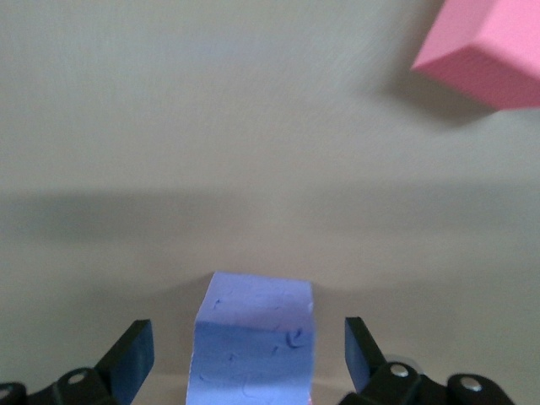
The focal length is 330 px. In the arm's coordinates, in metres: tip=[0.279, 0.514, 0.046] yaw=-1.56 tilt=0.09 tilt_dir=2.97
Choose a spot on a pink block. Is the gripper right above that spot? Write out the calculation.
Pink block: pixel (481, 48)
Where the gripper would land: (250, 322)
Offset right in the picture ~ 0.096 m
Offset up in the picture ~ 0.126 m
Picture right, in the arm's axes = (cos(yaw), sin(yaw)) = (cos(-1.56), sin(-1.56)) = (0.011, -1.000)
Picture up, in the arm's axes = (-sin(yaw), cos(yaw)) = (1.000, 0.011)
Move = offset right * picture right + offset up * picture up = 0.096 * (0.011, -1.000) + 0.126 * (1.000, 0.011) = (0.127, -0.095) m
Goal = tip + move = (0.279, 0.514) + (0.127, -0.095) = (0.406, 0.419) m
Length of the move = sqrt(0.127**2 + (-0.095)**2) = 0.159 m
Lined up (within 0.02 m)? 0.159 >= 0.02, so no
